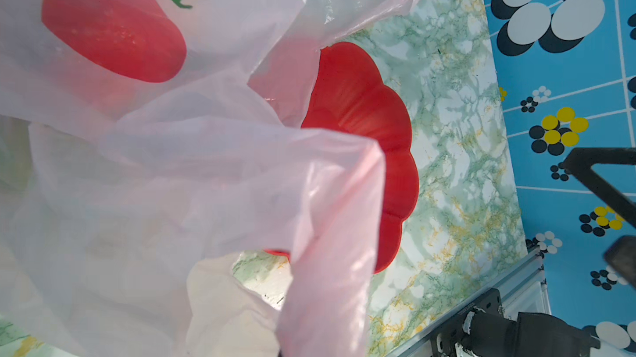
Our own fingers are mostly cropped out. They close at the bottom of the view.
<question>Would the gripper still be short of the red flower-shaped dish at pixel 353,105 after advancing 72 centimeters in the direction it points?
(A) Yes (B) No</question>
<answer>B</answer>
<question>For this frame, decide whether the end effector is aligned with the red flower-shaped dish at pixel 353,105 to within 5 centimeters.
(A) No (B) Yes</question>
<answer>A</answer>
